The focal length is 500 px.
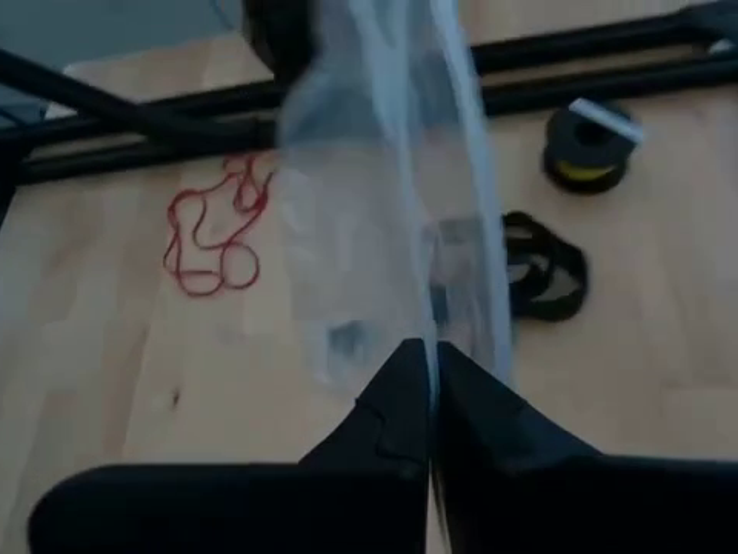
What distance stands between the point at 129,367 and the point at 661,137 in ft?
1.568

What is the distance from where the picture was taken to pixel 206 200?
479mm

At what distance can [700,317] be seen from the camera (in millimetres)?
334

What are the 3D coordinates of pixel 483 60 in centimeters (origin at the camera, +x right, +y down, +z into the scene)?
(10.6, -20.0, 46.0)

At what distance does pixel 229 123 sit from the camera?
0.487 m

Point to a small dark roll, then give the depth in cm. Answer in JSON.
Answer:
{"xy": [588, 151], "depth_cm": 37.7}

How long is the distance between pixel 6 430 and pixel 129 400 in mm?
113

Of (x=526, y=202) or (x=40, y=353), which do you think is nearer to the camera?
(x=526, y=202)

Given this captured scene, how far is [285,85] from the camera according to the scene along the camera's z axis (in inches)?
19.59

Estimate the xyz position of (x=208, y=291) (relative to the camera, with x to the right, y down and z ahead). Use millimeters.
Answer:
(-138, 13, 432)

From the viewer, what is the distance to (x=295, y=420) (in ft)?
1.194

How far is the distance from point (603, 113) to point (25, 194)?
1.895 ft

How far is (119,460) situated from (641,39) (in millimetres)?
558

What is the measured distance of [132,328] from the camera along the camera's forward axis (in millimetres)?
432

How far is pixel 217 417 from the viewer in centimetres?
37.8

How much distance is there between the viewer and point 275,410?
0.371 m

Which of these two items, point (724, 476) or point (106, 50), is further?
point (106, 50)

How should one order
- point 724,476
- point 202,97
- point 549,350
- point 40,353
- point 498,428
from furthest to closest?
point 202,97 → point 40,353 → point 549,350 → point 498,428 → point 724,476
